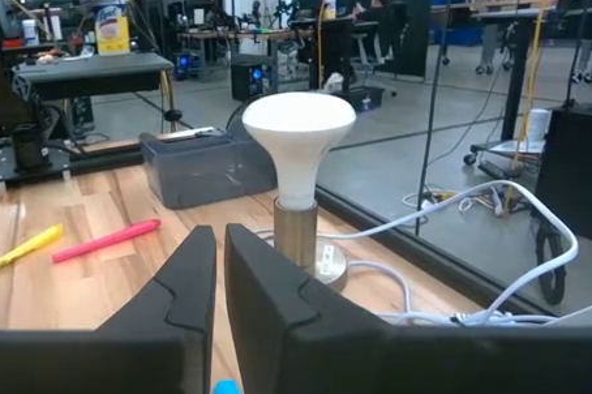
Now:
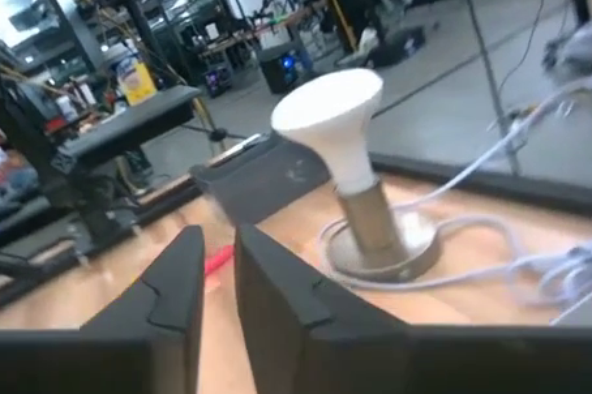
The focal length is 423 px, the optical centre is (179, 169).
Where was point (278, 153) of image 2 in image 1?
[228, 150]
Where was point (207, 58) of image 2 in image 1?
[185, 40]
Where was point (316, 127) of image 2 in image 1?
[282, 135]
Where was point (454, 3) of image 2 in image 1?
[415, 80]
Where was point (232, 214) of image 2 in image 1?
[165, 192]
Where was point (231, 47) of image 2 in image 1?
[210, 39]
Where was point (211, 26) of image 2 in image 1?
[200, 12]
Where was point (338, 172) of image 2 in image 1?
[283, 185]
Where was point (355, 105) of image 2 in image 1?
[323, 128]
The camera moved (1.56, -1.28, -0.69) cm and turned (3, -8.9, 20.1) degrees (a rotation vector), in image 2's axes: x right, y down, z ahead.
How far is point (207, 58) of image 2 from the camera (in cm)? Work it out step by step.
In image 1: (185, 40)
Lens distortion: small
Corrected for the turn = (185, 40) rotated by (-3, 8.9, -20.1) degrees = (209, 57)
Shift in x = 209 - 207 = 2 px, too small to triangulate
Estimated depth ≈ 538.0 cm
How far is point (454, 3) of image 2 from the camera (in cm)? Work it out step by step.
In image 1: (415, 80)
Lens distortion: small
Corrected for the turn = (415, 80) rotated by (-3, 8.9, -20.1) degrees = (457, 1)
Shift in x = 457 - 454 = 3 px, too small to triangulate
Estimated depth ≈ 514.2 cm
